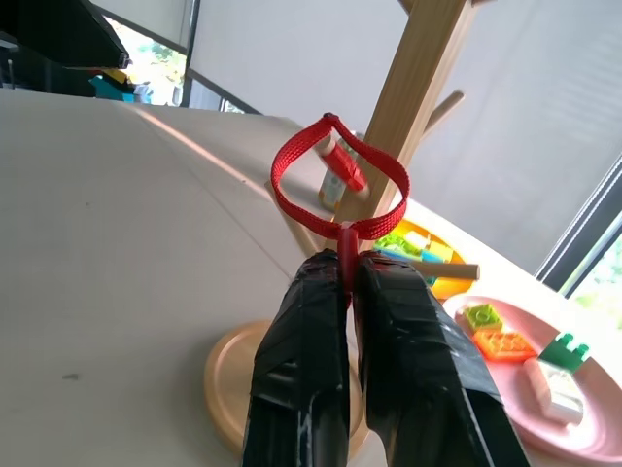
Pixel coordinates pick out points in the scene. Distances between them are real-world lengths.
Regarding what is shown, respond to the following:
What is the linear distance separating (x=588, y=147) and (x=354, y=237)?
0.749 metres

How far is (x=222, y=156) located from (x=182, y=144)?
0.064 meters

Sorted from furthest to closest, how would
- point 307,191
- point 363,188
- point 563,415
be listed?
point 307,191
point 563,415
point 363,188

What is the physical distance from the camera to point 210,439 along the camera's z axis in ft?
0.743

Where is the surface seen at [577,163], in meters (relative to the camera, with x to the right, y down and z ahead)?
(0.479, -0.122, 0.669)

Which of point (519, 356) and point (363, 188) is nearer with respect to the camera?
point (363, 188)

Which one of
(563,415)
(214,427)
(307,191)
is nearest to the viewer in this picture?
(214,427)

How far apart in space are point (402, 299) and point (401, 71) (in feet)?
0.452

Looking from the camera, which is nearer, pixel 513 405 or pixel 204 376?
pixel 204 376

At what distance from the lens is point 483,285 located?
1.777ft

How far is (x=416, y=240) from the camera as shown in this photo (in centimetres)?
49.3

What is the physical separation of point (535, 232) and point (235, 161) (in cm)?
57.7

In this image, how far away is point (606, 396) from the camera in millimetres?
338

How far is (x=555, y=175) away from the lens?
0.695 m

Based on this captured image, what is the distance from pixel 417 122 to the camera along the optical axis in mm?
177

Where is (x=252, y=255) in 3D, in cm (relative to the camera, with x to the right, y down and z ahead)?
(-5.5, 2.3, 39.7)

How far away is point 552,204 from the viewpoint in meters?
0.707

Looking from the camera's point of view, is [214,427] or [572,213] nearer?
[214,427]

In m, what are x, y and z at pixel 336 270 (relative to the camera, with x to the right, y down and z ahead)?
(0.007, 0.008, 0.082)

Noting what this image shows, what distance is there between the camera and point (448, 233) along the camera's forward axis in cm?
68.3

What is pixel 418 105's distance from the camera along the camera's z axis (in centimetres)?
17.3

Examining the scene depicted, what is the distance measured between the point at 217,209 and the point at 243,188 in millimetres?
80

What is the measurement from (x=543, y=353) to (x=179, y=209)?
0.406 metres
